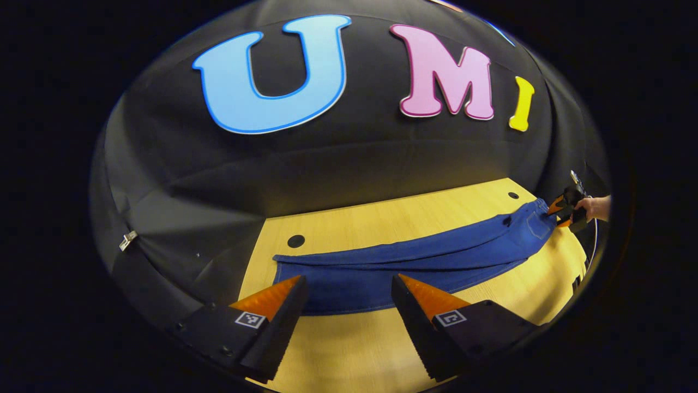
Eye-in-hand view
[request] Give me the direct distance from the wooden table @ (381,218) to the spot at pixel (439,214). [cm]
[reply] Roughly 18.1 cm in a straight line.
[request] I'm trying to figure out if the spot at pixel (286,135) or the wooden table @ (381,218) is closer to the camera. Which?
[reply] I'd say the spot at pixel (286,135).
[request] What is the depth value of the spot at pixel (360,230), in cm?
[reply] I'd say 48.8 cm.
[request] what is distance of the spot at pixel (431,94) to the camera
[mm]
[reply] It's roughly 282 mm from the lens.
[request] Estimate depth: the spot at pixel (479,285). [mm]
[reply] Around 264 mm.
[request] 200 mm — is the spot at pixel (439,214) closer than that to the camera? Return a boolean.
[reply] False
